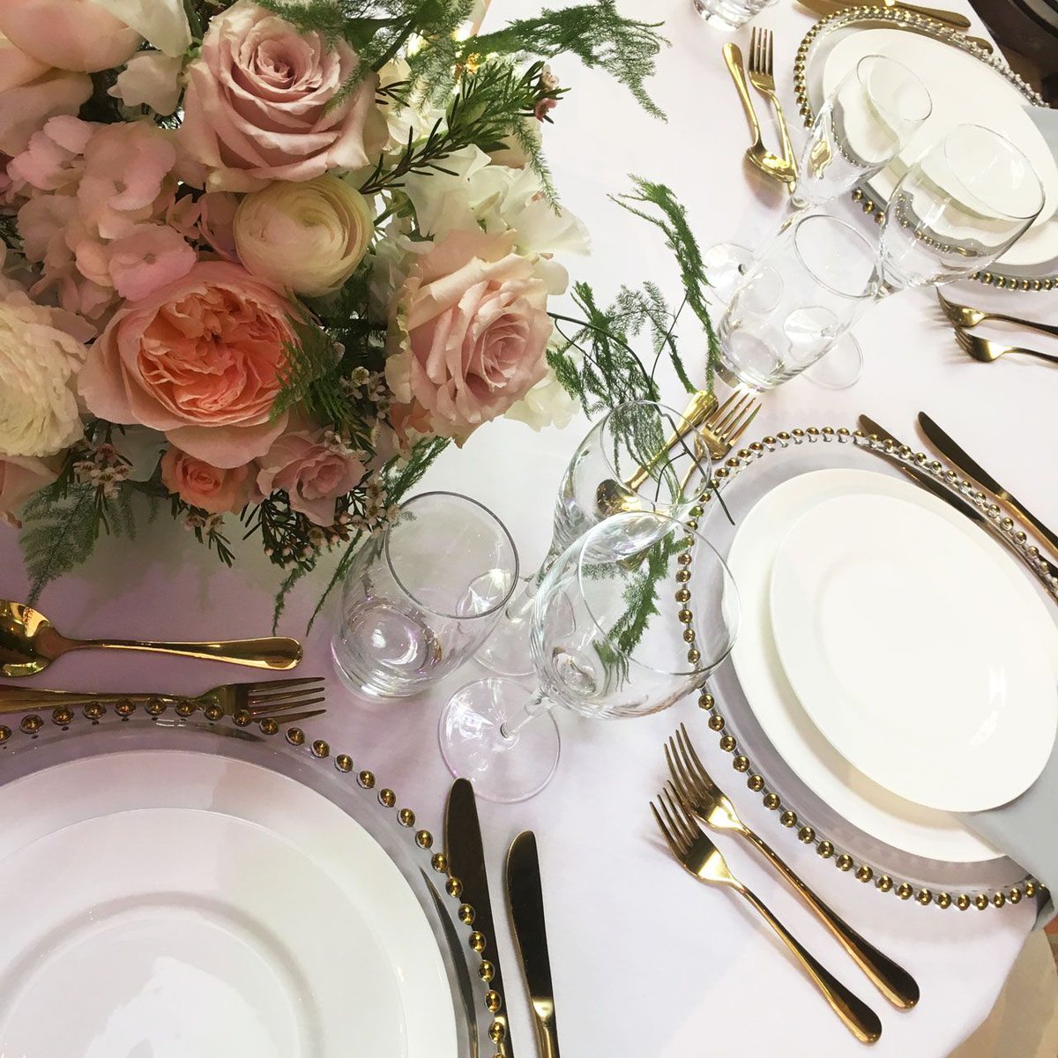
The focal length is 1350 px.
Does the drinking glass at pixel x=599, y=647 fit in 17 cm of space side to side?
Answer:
Yes.
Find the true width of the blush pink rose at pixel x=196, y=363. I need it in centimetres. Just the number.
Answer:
9.1
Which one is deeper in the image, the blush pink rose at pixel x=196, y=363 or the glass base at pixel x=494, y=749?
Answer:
glass base
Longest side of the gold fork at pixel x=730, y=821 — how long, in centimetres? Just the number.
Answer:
19.7
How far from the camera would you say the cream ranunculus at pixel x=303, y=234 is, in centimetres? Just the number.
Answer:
55.3
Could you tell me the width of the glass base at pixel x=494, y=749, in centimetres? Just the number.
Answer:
7.1
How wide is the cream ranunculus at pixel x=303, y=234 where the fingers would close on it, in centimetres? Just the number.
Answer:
5.8
